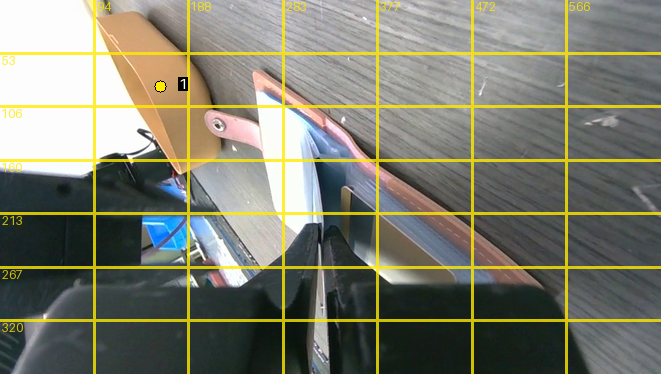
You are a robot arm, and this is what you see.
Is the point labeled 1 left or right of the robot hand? Left
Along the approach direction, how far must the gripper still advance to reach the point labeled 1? Around 5.2 inches
